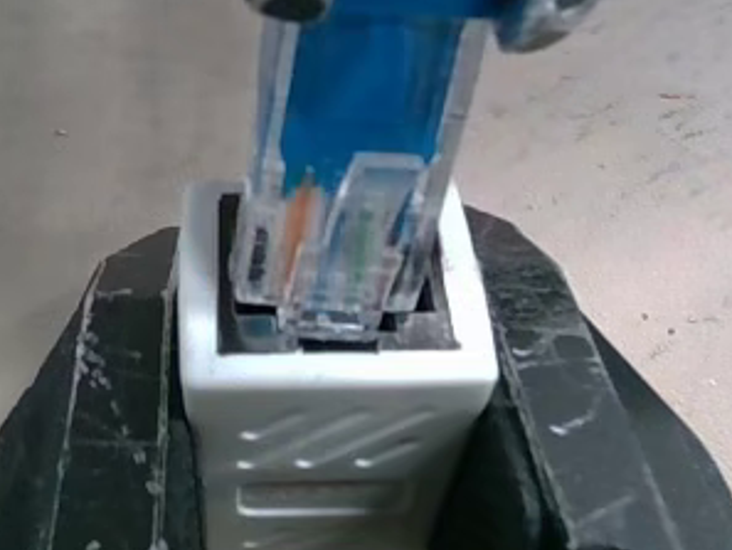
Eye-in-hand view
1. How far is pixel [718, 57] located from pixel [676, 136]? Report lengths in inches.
0.7 inches
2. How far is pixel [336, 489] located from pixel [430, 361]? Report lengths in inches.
0.6 inches
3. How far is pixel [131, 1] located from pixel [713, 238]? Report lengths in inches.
3.1 inches
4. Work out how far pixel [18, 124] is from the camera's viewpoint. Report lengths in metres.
0.113 metres
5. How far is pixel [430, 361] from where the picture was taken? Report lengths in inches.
2.7 inches
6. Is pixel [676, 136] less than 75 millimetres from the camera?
No
